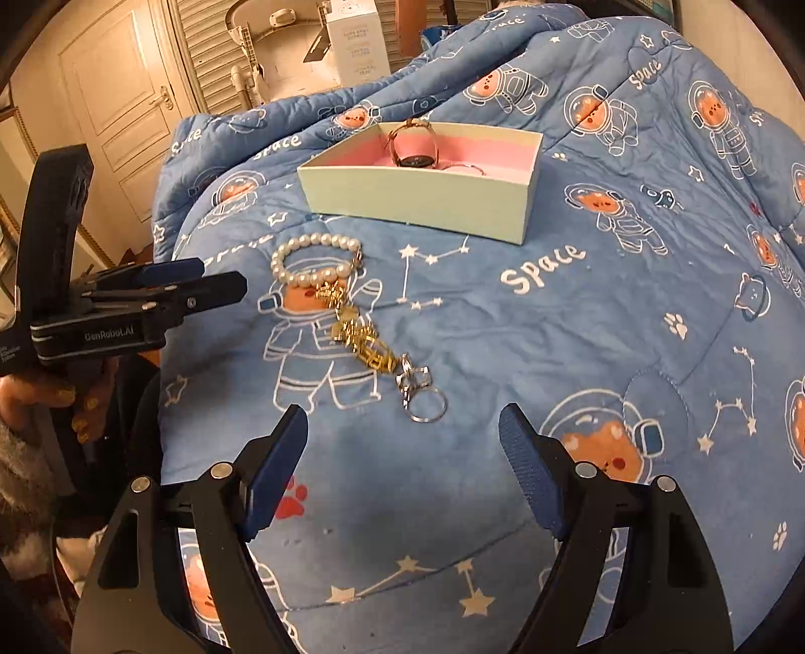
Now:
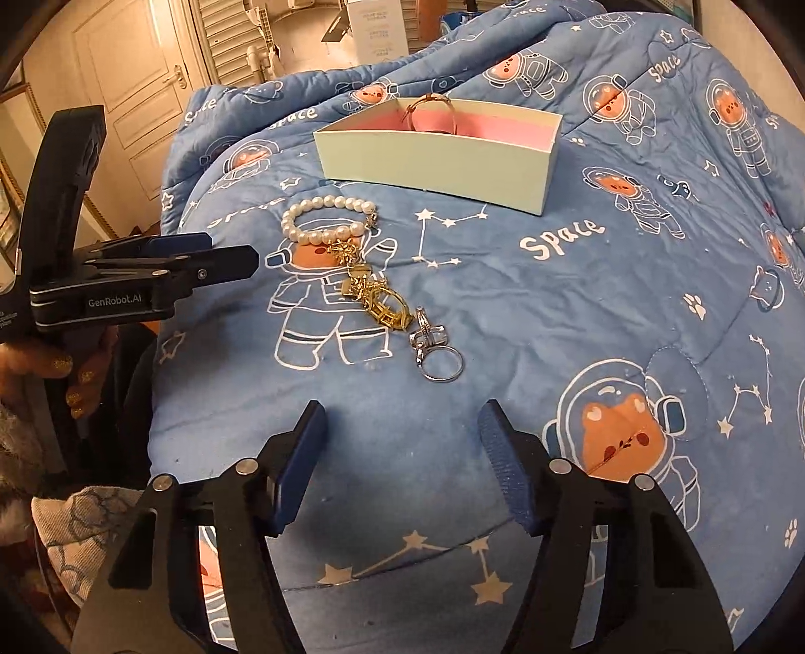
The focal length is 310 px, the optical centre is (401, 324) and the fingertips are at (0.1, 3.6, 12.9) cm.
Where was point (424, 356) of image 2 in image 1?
[410, 398]
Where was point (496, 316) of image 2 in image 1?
[477, 355]
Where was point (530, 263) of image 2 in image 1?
[511, 298]
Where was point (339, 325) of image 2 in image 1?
[331, 371]
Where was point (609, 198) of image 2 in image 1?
[590, 218]
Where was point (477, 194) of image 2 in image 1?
[458, 226]
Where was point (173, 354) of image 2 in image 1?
[178, 399]
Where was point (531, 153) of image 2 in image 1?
[509, 185]
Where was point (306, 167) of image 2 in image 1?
[292, 200]
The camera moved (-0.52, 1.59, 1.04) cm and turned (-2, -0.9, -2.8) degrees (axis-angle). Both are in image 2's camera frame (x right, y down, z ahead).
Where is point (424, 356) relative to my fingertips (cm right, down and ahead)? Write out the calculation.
Match in image 1: (410, 398)
Lens distortion: small
Corrected for the turn = (410, 398) rotated by (2, 0.9, 2.8) degrees = (411, 387)
Parallax in y = 387 - 356 = 31 px
Pixels from centre = 387 - 324 = 63 px
Depth = (focal length · move down - pixels from centre · move ahead) / parallax = (310 · 1.59 - 63 · 1.04) / 31 = (492.9 - 65.52) / 31 = 427.38 / 31 = 13.8 cm
Right of the camera = (x - centre x) · depth / focal length = (424 - 401) · 13.8 / 310 = 1.0 cm
Down from the camera = (y - centre y) · depth / focal length = (356 - 324) · 13.8 / 310 = 1.4 cm
From the fingertips = (right, down, depth) - fingertips = (1.0, 1.4, 13.8) - (0.1, 3.6, 12.9) = (0.9, -2.2, 0.9) cm
Would the fingertips close on that exact spot? no
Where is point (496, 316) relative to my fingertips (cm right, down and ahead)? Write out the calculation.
Match in image 1: (477, 355)
Lens distortion: small
Corrected for the turn = (477, 355) rotated by (2, 0.9, 2.8) degrees = (481, 348)
Parallax in y = 348 - 316 = 32 px
Pixels from centre = 348 - 324 = 24 px
Depth = (focal length · move down - pixels from centre · move ahead) / parallax = (310 · 1.59 - 24 · 1.04) / 32 = (492.9 - 24.96) / 32 = 467.94 / 32 = 14.6 cm
Right of the camera = (x - centre x) · depth / focal length = (496 - 401) · 14.6 / 310 = 4.5 cm
Down from the camera = (y - centre y) · depth / focal length = (316 - 324) · 14.6 / 310 = -0.4 cm
From the fingertips = (right, down, depth) - fingertips = (4.5, -0.4, 14.6) - (0.1, 3.6, 12.9) = (4.4, -4.0, 1.7) cm
Would the fingertips close on that exact spot? no
